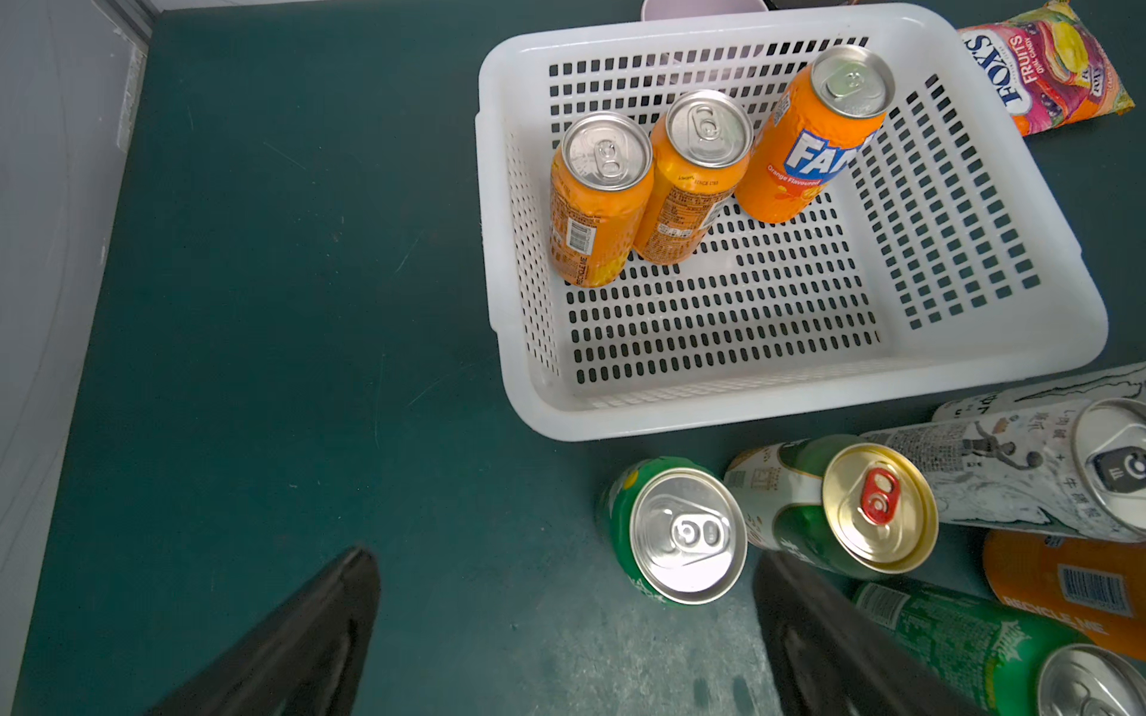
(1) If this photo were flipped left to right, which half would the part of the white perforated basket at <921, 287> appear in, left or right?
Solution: left
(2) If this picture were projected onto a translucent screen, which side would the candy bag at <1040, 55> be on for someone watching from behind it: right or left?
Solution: left
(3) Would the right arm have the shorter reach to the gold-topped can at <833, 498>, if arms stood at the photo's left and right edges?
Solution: yes
